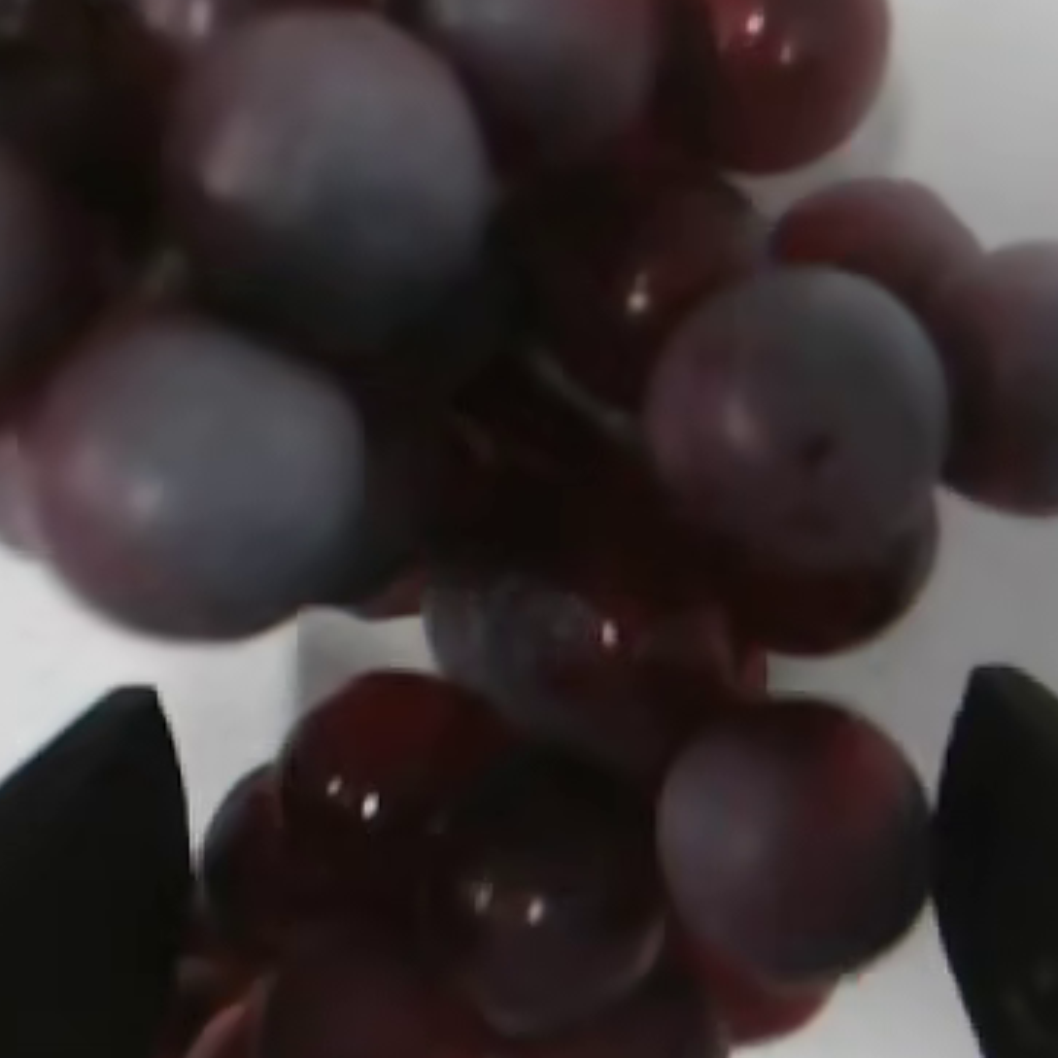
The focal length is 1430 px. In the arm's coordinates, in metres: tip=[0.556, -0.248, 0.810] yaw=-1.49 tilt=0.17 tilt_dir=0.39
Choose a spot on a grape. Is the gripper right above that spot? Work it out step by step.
Grape: at (794, 808)
Spot straight below the gripper: (569, 801)
Gap right in the image ≈ 0.014 m
Gap up in the image ≈ 0.019 m
Image right, in the arm's axes = (cos(yaw), sin(yaw)) = (cos(-1.49), sin(-1.49)) = (0.081, -0.997)
Image up, in the arm's axes = (-sin(yaw), cos(yaw)) = (0.997, 0.081)
Move = gap right × image right + gap up × image up = 0.014 × (0.081, -0.997) + 0.019 × (0.997, 0.081) = (0.020, -0.012) m
Goal = tip + move = (0.556, -0.248) + (0.020, -0.012) = (0.576, -0.260) m
Distance to move = √(0.020² + (-0.012)²) = 0.023 m
Lined up (within 0.02 m)? 0.023 ≥ 0.02, so no
